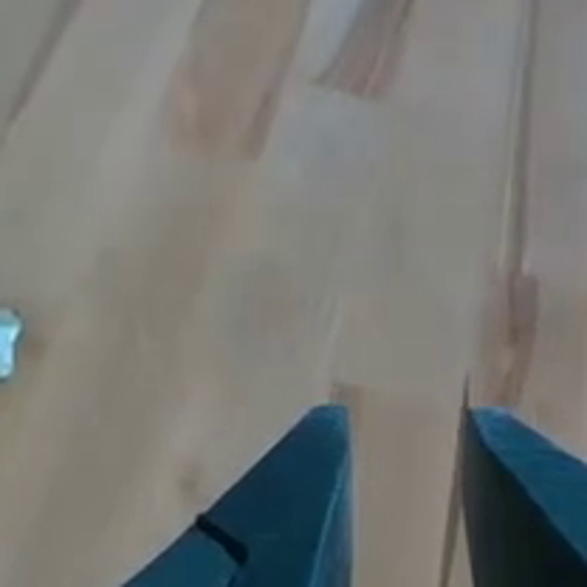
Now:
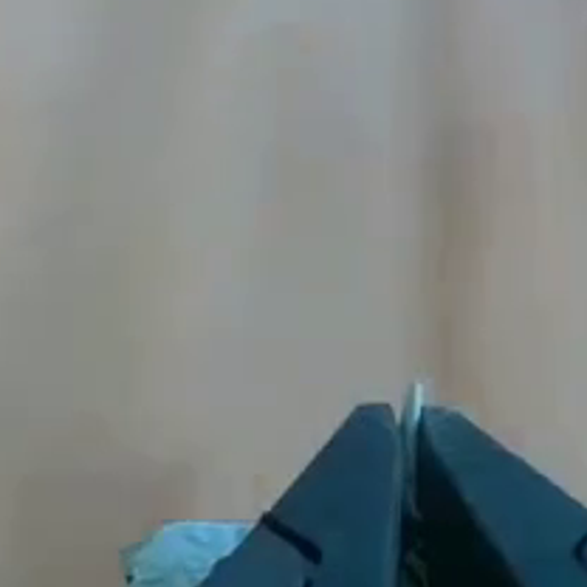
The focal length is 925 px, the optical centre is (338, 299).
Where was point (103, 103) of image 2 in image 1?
[79, 513]
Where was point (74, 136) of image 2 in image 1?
[52, 539]
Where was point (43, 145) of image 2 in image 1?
[29, 544]
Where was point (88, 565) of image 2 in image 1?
out of view
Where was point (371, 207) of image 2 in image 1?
out of view
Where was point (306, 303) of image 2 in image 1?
out of view
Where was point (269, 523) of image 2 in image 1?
on the gripper
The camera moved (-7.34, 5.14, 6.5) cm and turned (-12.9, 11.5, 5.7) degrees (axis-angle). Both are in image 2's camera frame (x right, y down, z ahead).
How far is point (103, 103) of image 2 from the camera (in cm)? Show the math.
Match in image 1: (79, 513)
Lens distortion: small
Without the rotation = (79, 513) rotated by (12.9, -11.5, -5.7) degrees = (-111, 344)
Disparity in y = 344 - 103 = 241 px
Pixels from centre = 344 - 299 = 45 px
Depth = (focal length * move down - pixels from centre * move ahead) / disparity = (925 * 5.14 - 45 * 6.5) / 241 = (4754.5 - 292.5) / 241 = 4462 / 241 = 18.5 cm
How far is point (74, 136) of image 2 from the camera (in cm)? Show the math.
Match in image 1: (52, 539)
Lens distortion: small
Without the rotation = (52, 539) rotated by (12.9, -11.5, -5.7) degrees = (-136, 374)
Disparity in y = 374 - 136 = 238 px
Pixels from centre = 374 - 299 = 75 px
Depth = (focal length * move down - pixels from centre * move ahead) / disparity = (925 * 5.14 - 75 * 6.5) / 238 = (4754.5 - 487.5) / 238 = 4267 / 238 = 17.9 cm
